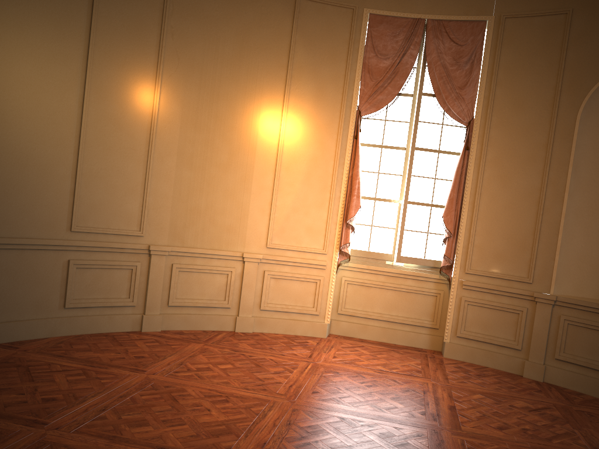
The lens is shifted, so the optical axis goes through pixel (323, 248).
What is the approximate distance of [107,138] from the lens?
487cm

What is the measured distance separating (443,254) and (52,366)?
4116mm

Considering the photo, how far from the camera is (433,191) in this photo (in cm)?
598

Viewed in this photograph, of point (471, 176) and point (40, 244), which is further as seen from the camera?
point (471, 176)

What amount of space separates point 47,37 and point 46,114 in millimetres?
634

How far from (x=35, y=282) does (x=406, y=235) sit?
3805mm

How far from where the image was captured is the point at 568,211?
5.27 meters

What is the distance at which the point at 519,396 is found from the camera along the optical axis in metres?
4.67

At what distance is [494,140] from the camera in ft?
18.4

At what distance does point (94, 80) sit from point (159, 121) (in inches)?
27.6

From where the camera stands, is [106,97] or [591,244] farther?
[591,244]

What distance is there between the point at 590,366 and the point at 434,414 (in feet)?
6.65

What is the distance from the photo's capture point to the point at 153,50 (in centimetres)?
506

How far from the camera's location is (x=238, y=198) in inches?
224

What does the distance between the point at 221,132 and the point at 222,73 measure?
607mm

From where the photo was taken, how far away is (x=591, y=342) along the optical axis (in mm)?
5021

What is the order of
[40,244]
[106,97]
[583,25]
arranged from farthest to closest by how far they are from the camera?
1. [583,25]
2. [106,97]
3. [40,244]

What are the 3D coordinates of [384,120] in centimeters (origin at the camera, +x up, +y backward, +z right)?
(150, -610, 72)

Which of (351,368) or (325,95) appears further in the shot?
(325,95)

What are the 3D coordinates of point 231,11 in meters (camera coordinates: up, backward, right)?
(2.50, -5.46, -0.96)

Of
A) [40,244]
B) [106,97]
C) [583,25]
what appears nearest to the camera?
[40,244]

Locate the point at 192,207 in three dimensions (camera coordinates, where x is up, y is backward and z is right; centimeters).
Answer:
(43, -547, -139)

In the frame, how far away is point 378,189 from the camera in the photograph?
615cm
